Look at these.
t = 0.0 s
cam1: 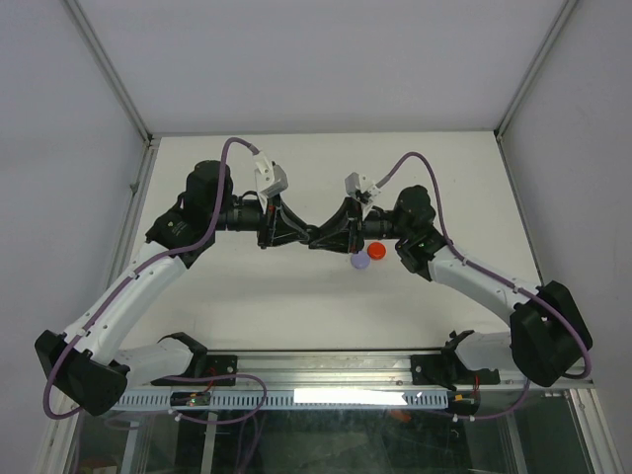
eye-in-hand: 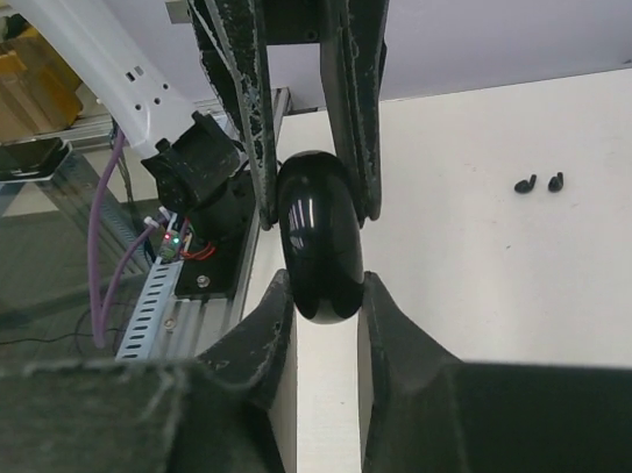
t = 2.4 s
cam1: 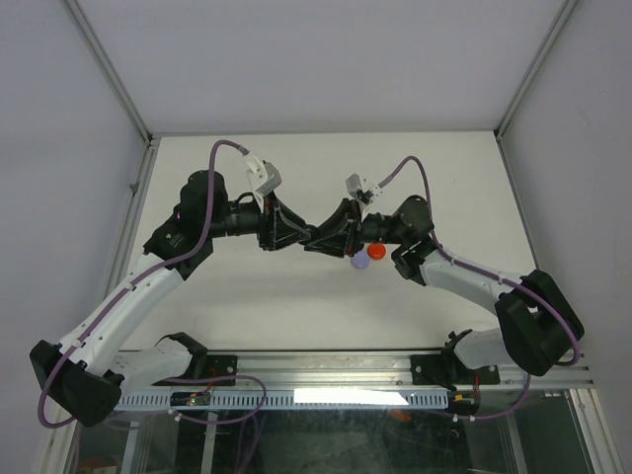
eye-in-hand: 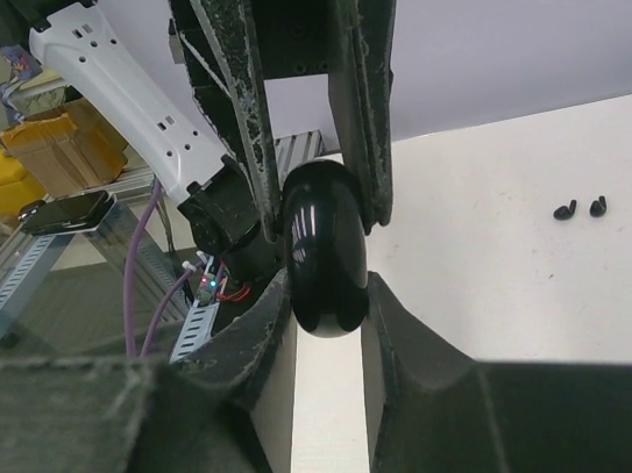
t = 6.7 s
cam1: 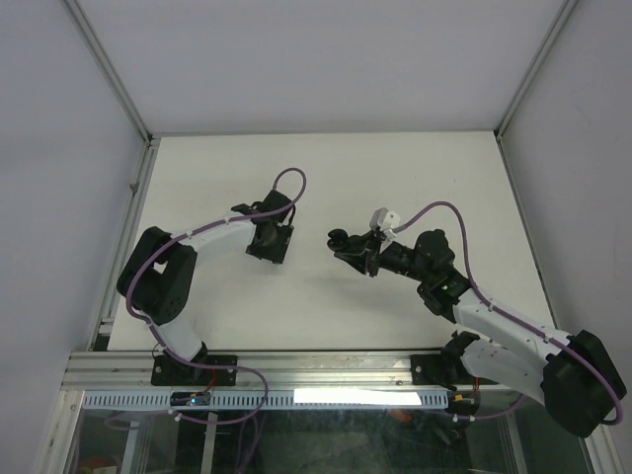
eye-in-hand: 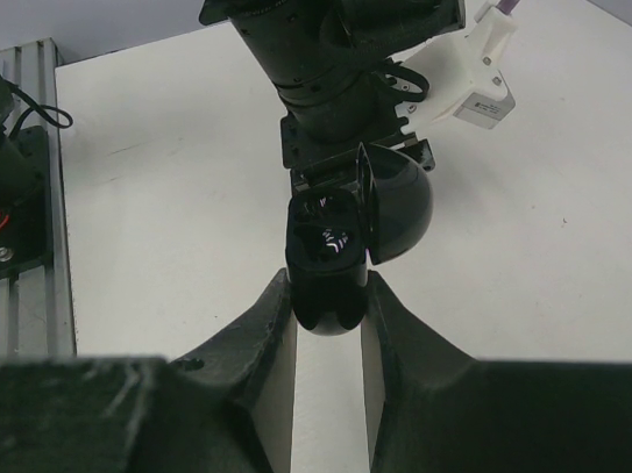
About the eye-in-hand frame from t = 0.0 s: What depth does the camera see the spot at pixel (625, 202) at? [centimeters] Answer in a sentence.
Along the camera's viewing axis, the spot at pixel (625, 202) is 44.9 centimetres out.
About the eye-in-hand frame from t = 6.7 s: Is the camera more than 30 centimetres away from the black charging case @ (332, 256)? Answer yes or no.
no
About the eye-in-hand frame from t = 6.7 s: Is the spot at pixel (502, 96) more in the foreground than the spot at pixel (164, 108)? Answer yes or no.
yes
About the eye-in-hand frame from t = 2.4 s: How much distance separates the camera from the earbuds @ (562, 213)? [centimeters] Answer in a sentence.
The camera sees the earbuds @ (562, 213) at a depth of 46.0 centimetres.
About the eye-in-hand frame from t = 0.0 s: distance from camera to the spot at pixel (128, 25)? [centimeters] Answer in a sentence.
Seen from the camera, the spot at pixel (128, 25) lies at a depth of 68.8 centimetres.
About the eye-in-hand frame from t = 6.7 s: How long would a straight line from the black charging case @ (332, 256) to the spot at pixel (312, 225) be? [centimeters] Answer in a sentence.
Between the black charging case @ (332, 256) and the spot at pixel (312, 225), the distance is 1.3 centimetres.
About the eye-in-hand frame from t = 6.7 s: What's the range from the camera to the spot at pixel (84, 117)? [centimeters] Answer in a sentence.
From the lens, the spot at pixel (84, 117) is about 52.7 centimetres away.
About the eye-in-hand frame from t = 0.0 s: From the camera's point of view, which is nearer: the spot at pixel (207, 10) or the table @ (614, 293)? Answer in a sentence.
Between the table @ (614, 293) and the spot at pixel (207, 10), the nearer to the camera turns out to be the spot at pixel (207, 10).
